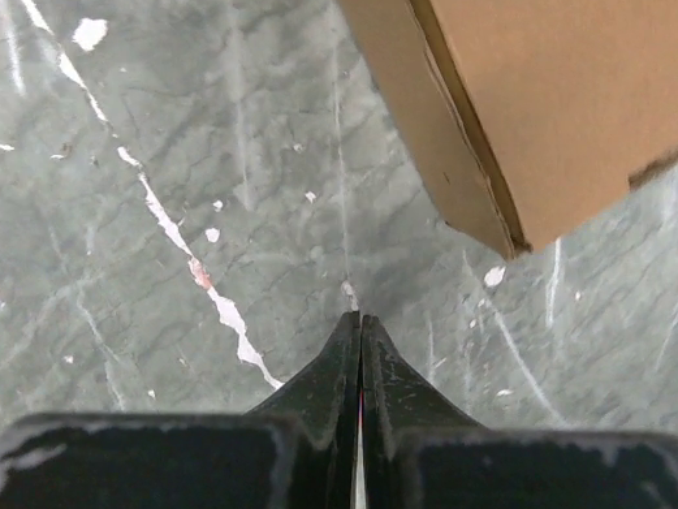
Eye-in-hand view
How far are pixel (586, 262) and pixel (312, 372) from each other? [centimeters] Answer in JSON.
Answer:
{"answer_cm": 13.0}
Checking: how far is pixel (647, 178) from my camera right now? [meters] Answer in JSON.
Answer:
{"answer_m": 0.122}
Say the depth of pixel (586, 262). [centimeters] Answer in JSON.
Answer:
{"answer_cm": 18.6}
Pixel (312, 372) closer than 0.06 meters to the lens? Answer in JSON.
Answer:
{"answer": false}
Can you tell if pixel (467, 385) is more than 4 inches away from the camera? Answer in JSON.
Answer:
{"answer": true}
